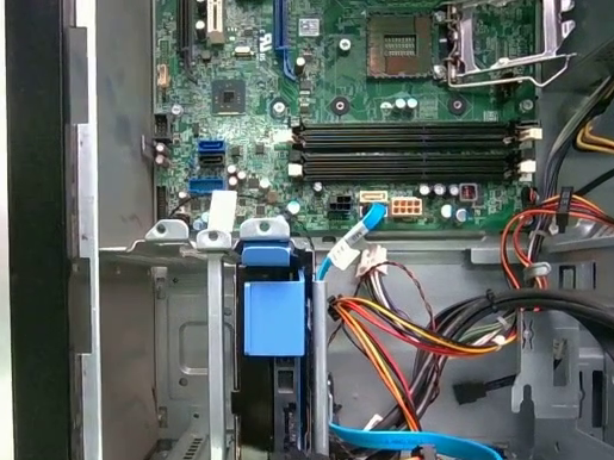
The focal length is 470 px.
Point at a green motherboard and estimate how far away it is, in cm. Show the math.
Location: (256, 78)
Opposite edges: (155, 116), (533, 116)
Span in the image = 533 − 155 = 378 px
Physical span ≈ 24.1 cm
Depth = focal length × physical span ÷ span in the image = 470 × 24.1 ÷ 378 = 30.0 cm
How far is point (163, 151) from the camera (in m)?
0.30
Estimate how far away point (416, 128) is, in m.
0.30
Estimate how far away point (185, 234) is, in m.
0.17
